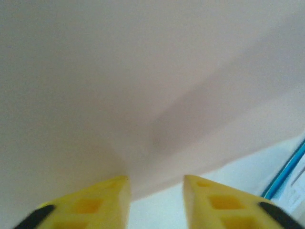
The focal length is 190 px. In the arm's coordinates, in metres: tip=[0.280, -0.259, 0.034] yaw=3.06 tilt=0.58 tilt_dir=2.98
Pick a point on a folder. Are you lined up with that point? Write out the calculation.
Folder: pixel (119, 86)
Spot straight below the gripper: (139, 165)
Gap right in the image ≈ -0.007 m
Gap up in the image ≈ 0.049 m
Image right, in the arm's axes = (cos(yaw), sin(yaw)) = (cos(3.06), sin(3.06)) = (-0.997, 0.082)
Image up, in the arm's axes = (-sin(yaw), cos(yaw)) = (-0.082, -0.997)
Move = gap right * image right + gap up * image up = -0.007 * (-0.997, 0.082) + 0.049 * (-0.082, -0.997) = (0.003, -0.049) m
Goal = tip + move = (0.280, -0.259) + (0.003, -0.049) = (0.283, -0.308) m
Length of the move = sqrt(0.003^2 + (-0.049)^2) = 0.049 m
Lined up (within 0.02 m)? 0.049 >= 0.02, so no
